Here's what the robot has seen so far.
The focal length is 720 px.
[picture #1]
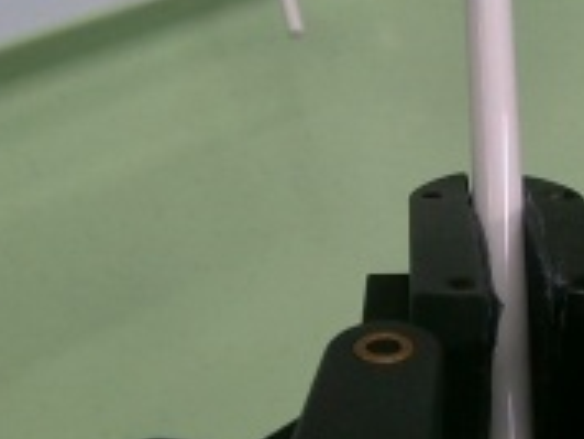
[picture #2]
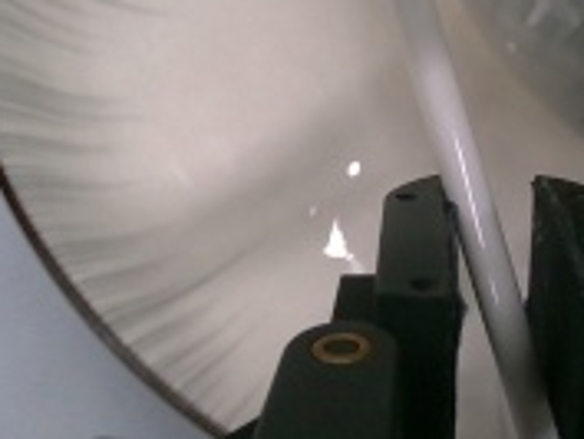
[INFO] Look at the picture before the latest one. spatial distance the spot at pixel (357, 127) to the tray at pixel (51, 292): 92mm.
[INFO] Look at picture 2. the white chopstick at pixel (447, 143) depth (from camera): 89mm.
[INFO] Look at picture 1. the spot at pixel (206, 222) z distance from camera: 188mm.
